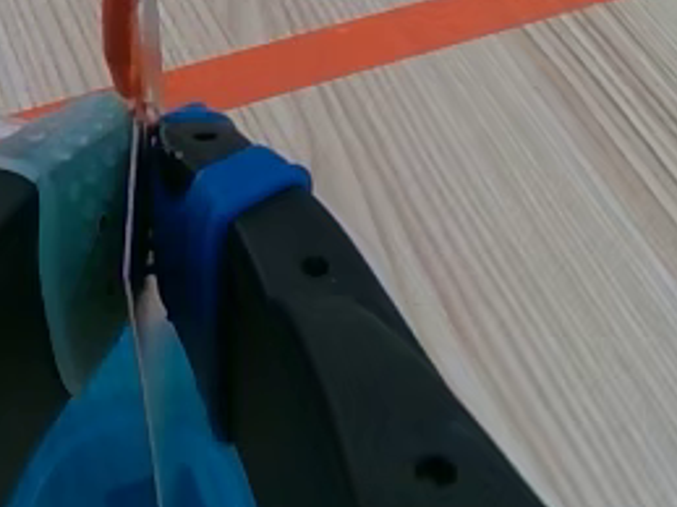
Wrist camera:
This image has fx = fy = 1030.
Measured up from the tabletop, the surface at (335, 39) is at 0.000 m.
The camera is 0.238 m above the tabletop.
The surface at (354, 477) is 0.172 m above the tabletop.
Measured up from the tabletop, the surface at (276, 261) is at 0.159 m.
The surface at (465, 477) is 0.172 m above the tabletop.
